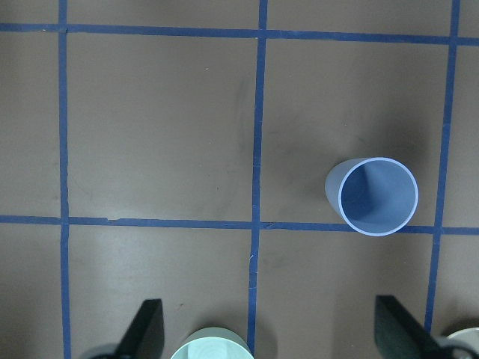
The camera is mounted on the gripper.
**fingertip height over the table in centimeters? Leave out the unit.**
28.5

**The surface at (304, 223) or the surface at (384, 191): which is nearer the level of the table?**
surface at (304, 223)

